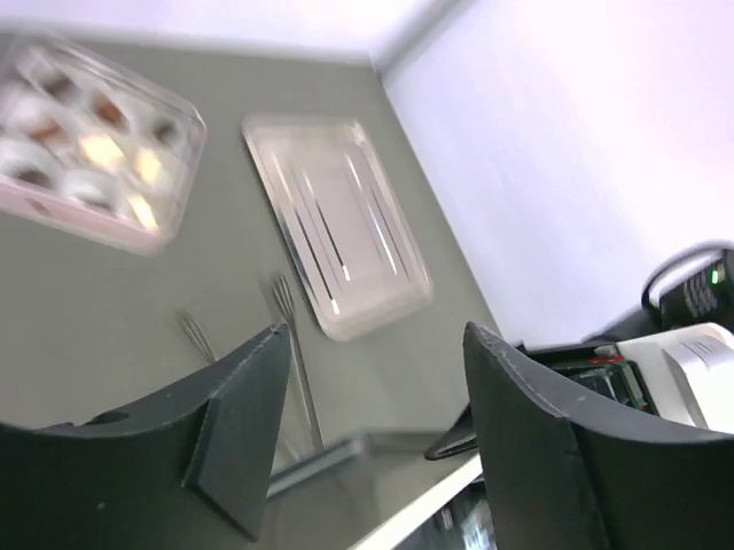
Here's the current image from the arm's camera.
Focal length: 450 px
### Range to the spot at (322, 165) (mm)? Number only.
736

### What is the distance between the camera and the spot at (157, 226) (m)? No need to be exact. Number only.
0.52

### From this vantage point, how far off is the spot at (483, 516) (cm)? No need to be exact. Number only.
68

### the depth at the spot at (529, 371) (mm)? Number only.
99

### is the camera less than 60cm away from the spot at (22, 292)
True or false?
true

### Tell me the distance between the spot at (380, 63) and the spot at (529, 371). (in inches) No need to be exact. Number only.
38

